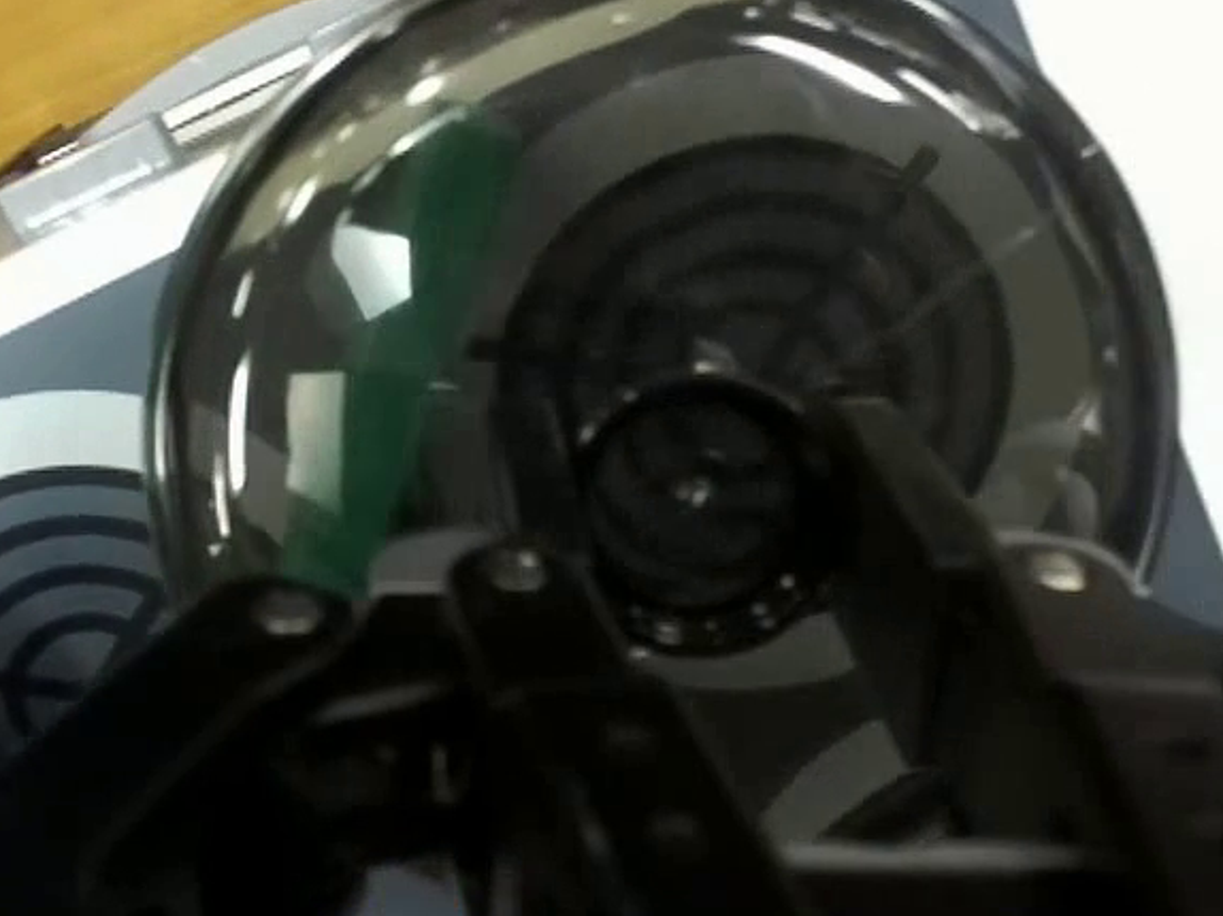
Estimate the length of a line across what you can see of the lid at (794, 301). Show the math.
True size: about 11.2 cm
Edges: (197, 225), (1169, 349)
Size in the image = sqrt((1169 - 197)^2 + (349 - 225)^2) = 980 px
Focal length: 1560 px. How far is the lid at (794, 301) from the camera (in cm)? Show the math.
Distance = focal length * true size / size in the image = 1560 * 11.2 / 980 = 17.8 cm
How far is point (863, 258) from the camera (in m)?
0.176
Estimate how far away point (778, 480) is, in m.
0.170
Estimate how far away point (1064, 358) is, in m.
0.178
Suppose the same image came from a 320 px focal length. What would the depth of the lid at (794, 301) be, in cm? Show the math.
Distance = focal length * true size / size in the image = 320 * 11.2 / 980 = 3.7 cm
